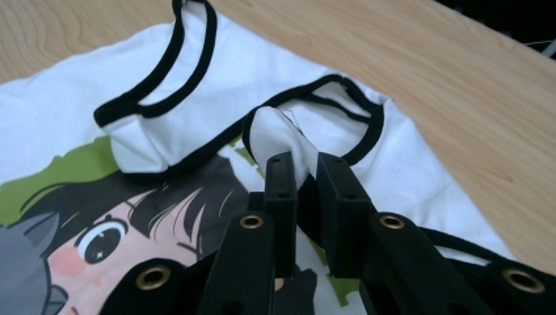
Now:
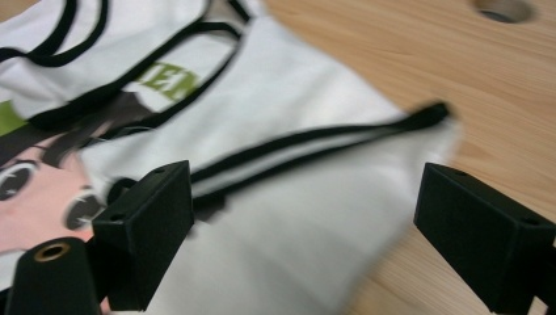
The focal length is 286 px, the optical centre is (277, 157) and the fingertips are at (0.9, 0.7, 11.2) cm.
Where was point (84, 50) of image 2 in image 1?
[184, 97]
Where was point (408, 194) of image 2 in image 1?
out of view
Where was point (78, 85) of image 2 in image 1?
[176, 141]
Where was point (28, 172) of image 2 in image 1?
[117, 234]
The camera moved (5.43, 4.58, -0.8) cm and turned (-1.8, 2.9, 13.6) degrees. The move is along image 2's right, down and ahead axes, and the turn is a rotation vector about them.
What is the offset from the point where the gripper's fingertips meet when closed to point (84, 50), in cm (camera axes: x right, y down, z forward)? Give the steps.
Same point in image 1: (184, 97)
Lens distortion: small
Corrected for the turn = (184, 97) rotated by (1.8, -2.9, -13.6) degrees = (154, 112)
Disparity in x = 154 - 84 = 70 px
Pixels from centre = 154 - 277 = -123 px
Depth = (focal length × move right - pixels from centre × move ahead) / disparity = (286 × 5.43 - (-123) × (-0.8)) / 70 = (1552.98 - 98.4) / 70 = 1454.58 / 70 = 20.8 cm
Right of the camera = (x - centre x) × depth / focal length = (84 - 277) × 20.8 / 286 = -14.0 cm
Down from the camera = (y - centre y) × depth / focal length = (50 - 157) × 20.8 / 286 = -7.8 cm
Offset = (right, down, depth) - fingertips = (-14.0, -7.8, 20.8) - (0.9, 0.7, 11.2) = (-14.9, -8.5, 9.6) cm
Between the fingers? no
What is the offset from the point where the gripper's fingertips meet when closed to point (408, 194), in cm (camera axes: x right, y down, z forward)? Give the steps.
Same point in image 1: out of view, so can't triangulate
Depth by eye ≈ 13.7 cm
Right of the camera = (x - centre x) × depth / focal length = (408 - 277) × 13.7 / 286 = 6.3 cm
Down from the camera = (y - centre y) × depth / focal length = (194 - 157) × 13.7 / 286 = 1.8 cm
Offset = (right, down, depth) - fingertips = (6.3, 1.8, 13.7) - (0.9, 0.7, 11.2) = (5.4, 1.1, 2.5) cm
Between the fingers? no
